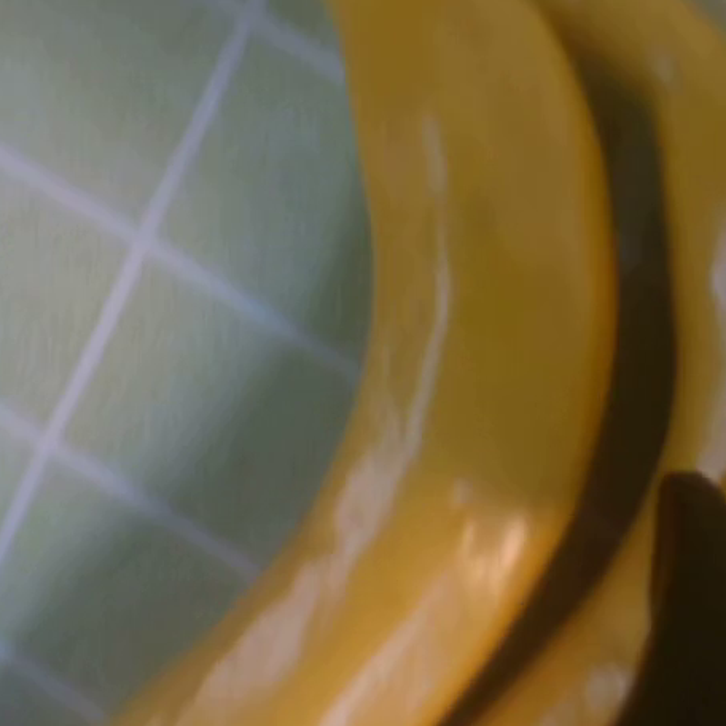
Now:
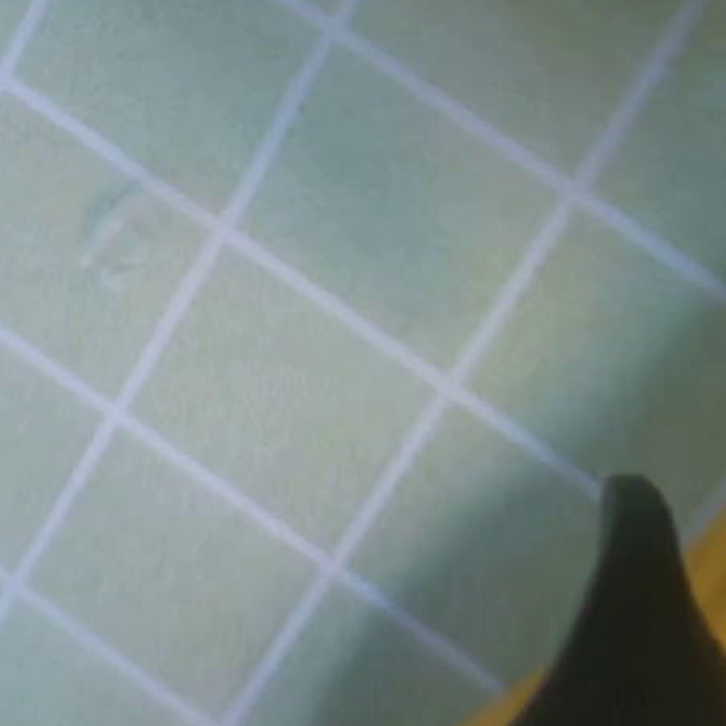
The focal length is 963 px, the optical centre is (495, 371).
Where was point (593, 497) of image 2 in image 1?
[192, 542]
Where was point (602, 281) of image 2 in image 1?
[179, 327]
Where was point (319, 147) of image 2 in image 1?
out of view
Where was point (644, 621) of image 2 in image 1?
on the gripper
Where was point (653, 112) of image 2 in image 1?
[208, 159]
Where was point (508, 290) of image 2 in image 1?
[89, 340]
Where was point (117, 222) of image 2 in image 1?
out of view
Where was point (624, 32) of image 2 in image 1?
[171, 81]
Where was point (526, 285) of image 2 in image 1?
[106, 334]
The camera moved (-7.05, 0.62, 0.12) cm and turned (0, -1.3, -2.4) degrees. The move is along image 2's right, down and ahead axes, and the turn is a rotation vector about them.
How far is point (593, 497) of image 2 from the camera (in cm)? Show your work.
Match in image 1: (192, 542)
Lens distortion: small
Corrected for the turn = (192, 542) rotated by (0, 1.3, 2.4) degrees = (209, 529)
Parallax in x = 209 - 593 = -384 px
Pixels from centre = 209 - 495 = -286 px
Depth = (focal length × move right - pixels from centre × move ahead) / parallax = (963 × (-7.05) - (-286) × 0.12) / (-384) = (-6789.15 - (-34.32)) / (-384) = -6754.83 / (-384) = 17.6 cm
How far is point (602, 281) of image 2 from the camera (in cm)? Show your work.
Match in image 1: (179, 327)
Lens distortion: small
Corrected for the turn = (179, 327) rotated by (0, 1.3, 2.4) degrees = (205, 315)
Parallax in x = 205 - 602 = -397 px
Pixels from centre = 205 - 495 = -290 px
Depth = (focal length × move right - pixels from centre × move ahead) / parallax = (963 × (-7.05) - (-290) × 0.12) / (-397) = (-6789.15 - (-34.8)) / (-397) = -6754.35 / (-397) = 17.0 cm
